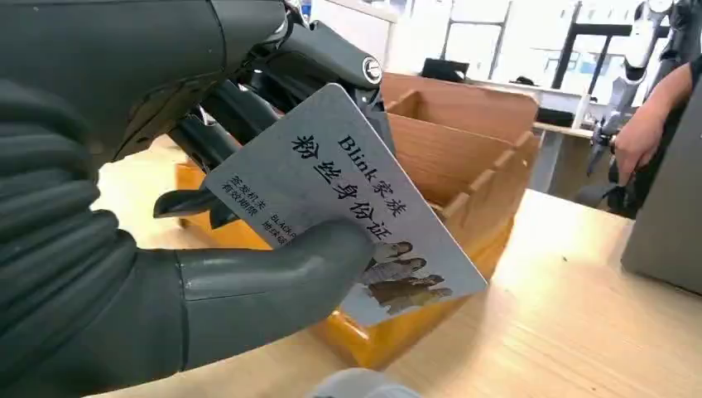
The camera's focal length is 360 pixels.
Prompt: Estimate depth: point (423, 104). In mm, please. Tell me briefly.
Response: The distance from the camera to point (423, 104) is 299 mm.

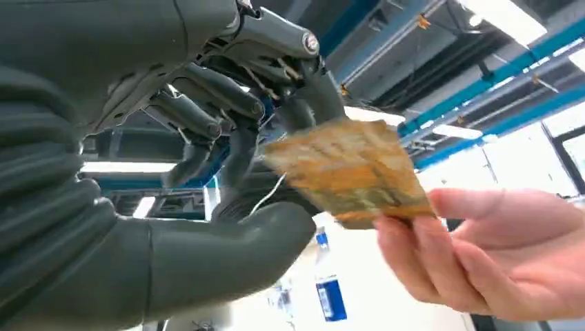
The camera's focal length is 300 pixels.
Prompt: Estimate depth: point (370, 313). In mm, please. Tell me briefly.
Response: The distance from the camera to point (370, 313) is 342 mm.

